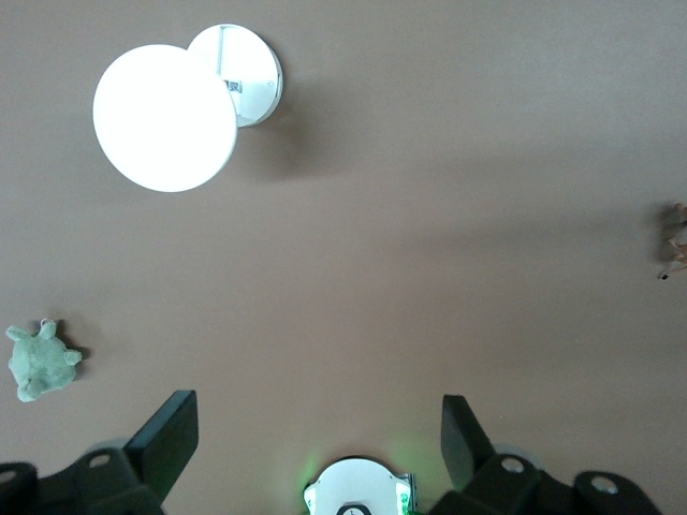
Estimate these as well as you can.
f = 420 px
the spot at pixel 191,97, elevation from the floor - 22.0 centimeters
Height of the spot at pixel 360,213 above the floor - 0.0 centimeters
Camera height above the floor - 58.3 centimeters
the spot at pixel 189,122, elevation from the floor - 22.1 centimeters
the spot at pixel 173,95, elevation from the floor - 22.1 centimeters
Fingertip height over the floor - 44.6 centimeters
